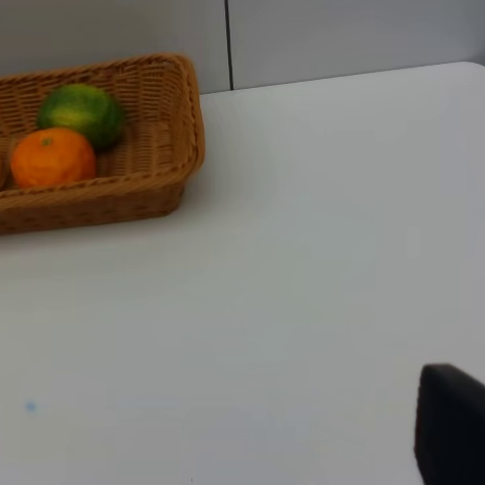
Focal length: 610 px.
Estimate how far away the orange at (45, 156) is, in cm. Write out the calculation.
Real span ≈ 7.2 cm
Endpoints: (11, 161), (93, 151)
Apparent span = sqrt((93 - 11)^2 + (161 - 151)^2) = 83 px
Depth = focal length * real span / apparent span = 610 * 7.2 / 83 = 52.9 cm
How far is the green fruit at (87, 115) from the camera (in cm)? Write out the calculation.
Real span ≈ 7.6 cm
Endpoints: (46, 100), (123, 128)
Apparent span = sqrt((123 - 46)^2 + (128 - 100)^2) = 82 px
Depth = focal length * real span / apparent span = 610 * 7.6 / 82 = 56.5 cm
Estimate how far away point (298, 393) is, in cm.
41.4
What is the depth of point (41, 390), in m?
0.443
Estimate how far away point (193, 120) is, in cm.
52.2
